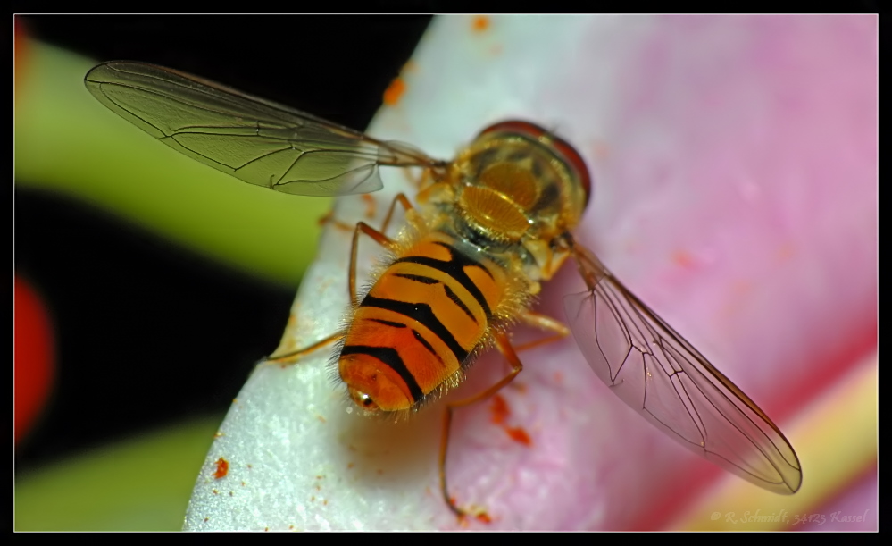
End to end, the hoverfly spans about 0.8 inches.
